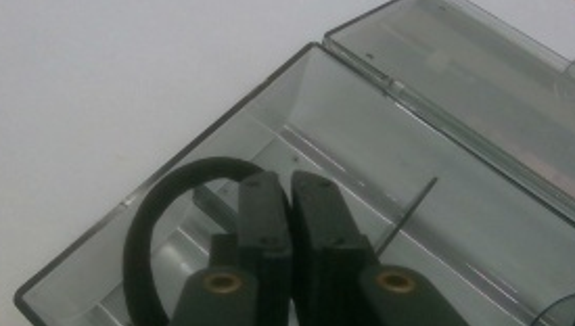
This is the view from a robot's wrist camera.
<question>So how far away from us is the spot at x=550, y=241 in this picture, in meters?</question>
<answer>The camera is 0.185 m from the spot at x=550, y=241.</answer>
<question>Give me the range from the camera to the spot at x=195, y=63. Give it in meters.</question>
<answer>The depth is 0.205 m.</answer>
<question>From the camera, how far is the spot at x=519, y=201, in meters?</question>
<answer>I'd estimate 0.190 m.</answer>
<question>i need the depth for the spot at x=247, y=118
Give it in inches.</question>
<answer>Looks like 5.9 in.</answer>
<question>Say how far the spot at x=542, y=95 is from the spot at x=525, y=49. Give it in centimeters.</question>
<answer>Approximately 2.9 cm.</answer>
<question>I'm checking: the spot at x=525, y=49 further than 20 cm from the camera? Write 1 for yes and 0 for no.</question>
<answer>1</answer>
